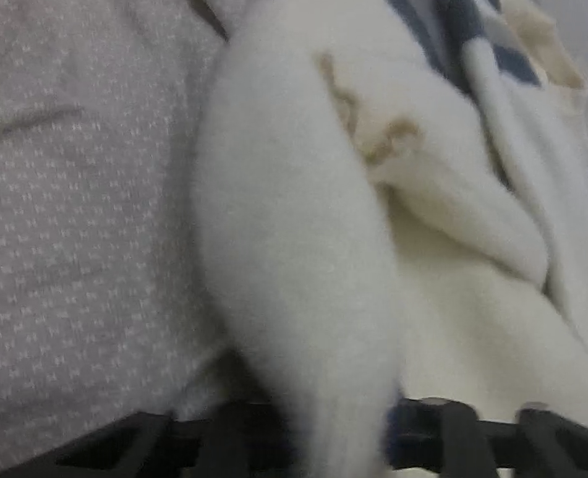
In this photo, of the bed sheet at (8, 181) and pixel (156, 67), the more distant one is pixel (156, 67).
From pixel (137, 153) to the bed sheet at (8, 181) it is 5.5 centimeters.
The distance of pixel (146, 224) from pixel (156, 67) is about 7.8 centimeters.
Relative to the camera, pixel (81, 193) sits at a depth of 16.1 centimeters.
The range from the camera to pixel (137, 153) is 18.0 centimeters.
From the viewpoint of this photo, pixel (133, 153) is 17.9 centimeters away.
